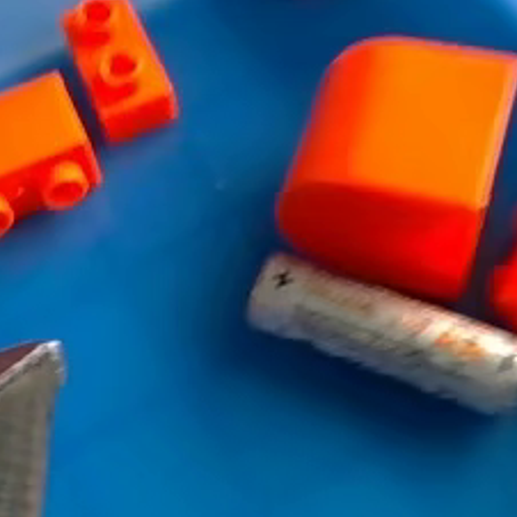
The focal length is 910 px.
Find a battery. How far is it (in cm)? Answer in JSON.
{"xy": [463, 360], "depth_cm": 15.5}
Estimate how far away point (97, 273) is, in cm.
18.3
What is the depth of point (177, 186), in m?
0.19
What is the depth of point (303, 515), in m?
0.16
